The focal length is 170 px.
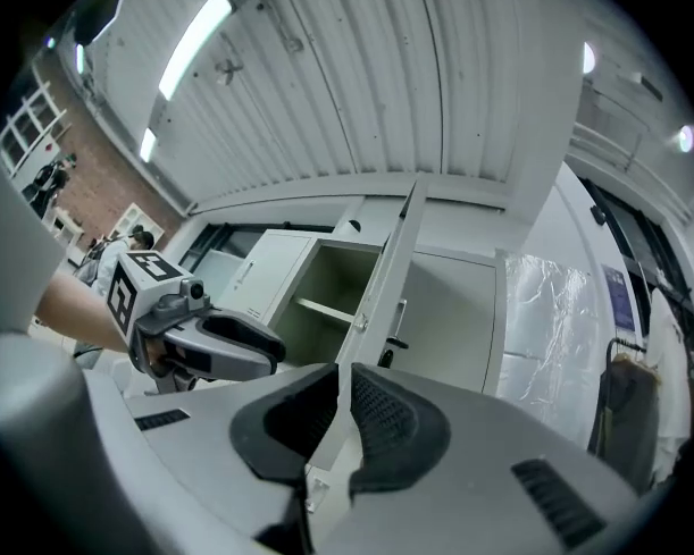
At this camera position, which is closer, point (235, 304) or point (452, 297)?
point (452, 297)

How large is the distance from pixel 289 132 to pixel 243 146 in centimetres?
73.9

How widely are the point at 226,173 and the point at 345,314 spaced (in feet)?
9.665

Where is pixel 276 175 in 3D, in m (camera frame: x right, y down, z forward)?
(-0.848, -1.241, 1.812)

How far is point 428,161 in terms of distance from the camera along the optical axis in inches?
44.10

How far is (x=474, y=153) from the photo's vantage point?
0.899 meters

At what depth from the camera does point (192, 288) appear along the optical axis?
148 millimetres

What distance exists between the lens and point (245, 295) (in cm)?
56.6

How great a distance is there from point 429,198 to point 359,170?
2.231ft

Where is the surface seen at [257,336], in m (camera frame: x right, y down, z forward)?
(-0.093, 0.061, 0.160)

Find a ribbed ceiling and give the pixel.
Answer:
(351, 89)

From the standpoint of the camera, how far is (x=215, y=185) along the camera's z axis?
2413 mm

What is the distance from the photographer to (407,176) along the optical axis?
124.5 cm

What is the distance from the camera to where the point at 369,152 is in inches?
48.93

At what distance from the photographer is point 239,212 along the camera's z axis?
235.7 cm

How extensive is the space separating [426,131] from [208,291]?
2992mm

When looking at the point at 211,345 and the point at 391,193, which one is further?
the point at 391,193

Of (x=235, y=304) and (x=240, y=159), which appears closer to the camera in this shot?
(x=235, y=304)
